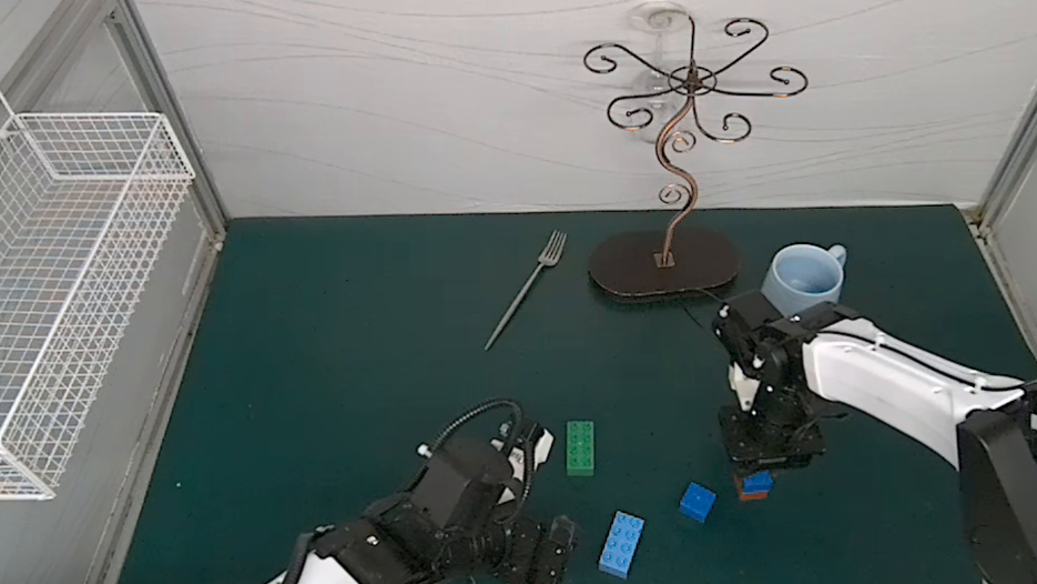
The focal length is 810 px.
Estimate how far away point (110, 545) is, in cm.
95.6
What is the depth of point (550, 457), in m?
0.776
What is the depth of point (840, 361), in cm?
66.2
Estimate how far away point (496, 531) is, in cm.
72.3
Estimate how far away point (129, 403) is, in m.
1.029
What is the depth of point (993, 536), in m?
0.529
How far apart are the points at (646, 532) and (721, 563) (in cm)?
8.9
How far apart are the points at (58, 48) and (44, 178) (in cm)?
13.8
